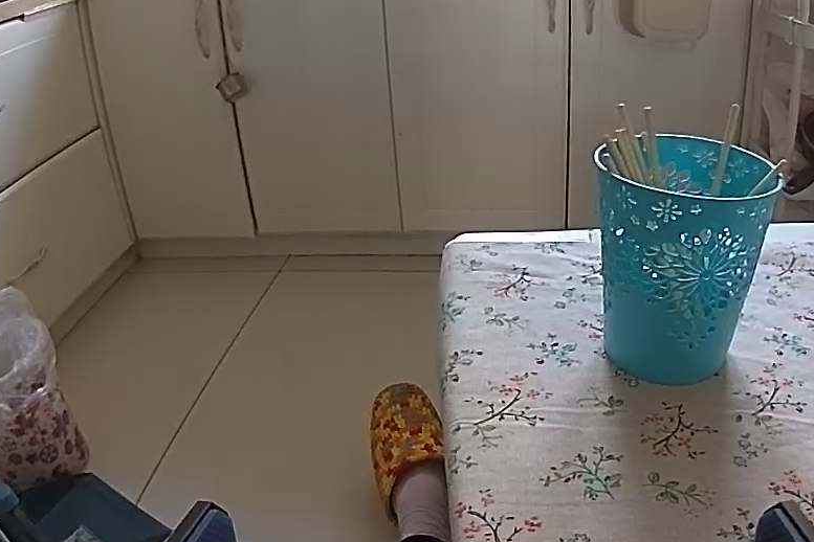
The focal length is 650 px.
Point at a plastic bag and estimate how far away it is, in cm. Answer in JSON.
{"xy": [4, 381], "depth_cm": 76.7}
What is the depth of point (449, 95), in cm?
127.7
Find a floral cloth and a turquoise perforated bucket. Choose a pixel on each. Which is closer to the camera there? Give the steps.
Floral cloth: at (717, 506), depth: about 37.5 cm
Turquoise perforated bucket: at (680, 266), depth: about 41.4 cm
Comparison: 37.5 < 41.4
Closer: floral cloth
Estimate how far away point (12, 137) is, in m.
1.028
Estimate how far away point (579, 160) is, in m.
1.338
